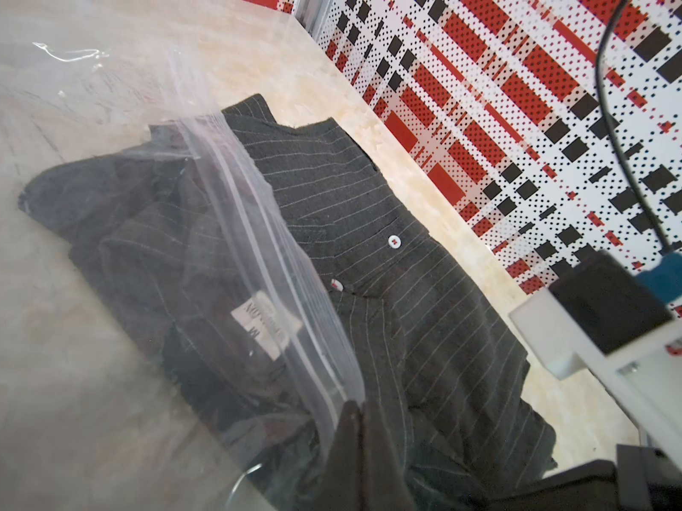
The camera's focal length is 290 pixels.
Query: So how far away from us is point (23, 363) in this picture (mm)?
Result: 124 mm
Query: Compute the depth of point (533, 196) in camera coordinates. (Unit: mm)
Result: 380 mm
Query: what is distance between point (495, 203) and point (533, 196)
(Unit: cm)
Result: 5.1 cm
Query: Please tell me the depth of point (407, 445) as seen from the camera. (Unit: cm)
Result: 16.1 cm
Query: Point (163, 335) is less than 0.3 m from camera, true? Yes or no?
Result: yes
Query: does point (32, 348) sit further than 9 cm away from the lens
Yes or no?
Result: yes
